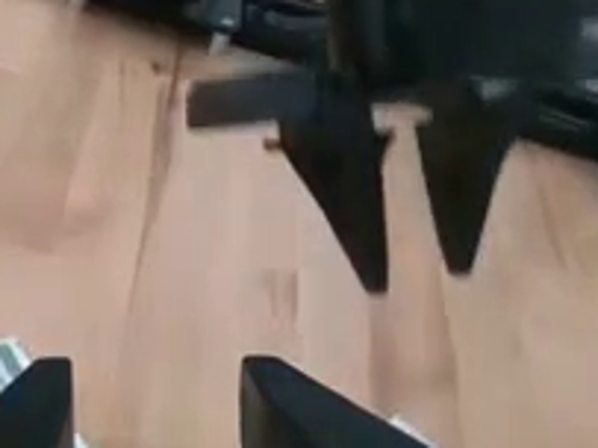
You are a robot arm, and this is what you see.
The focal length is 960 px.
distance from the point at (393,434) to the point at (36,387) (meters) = 0.034
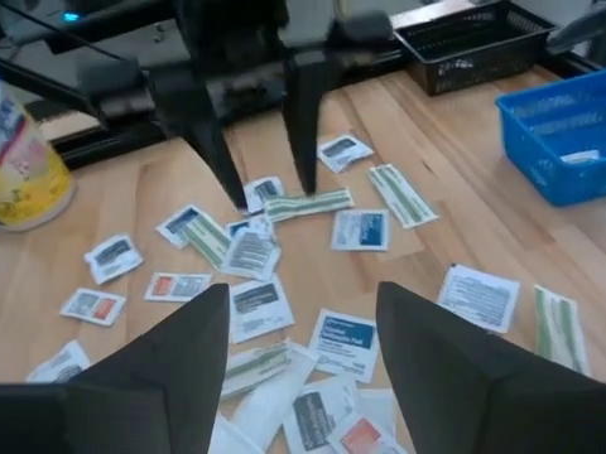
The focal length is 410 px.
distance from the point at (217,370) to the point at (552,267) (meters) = 0.321
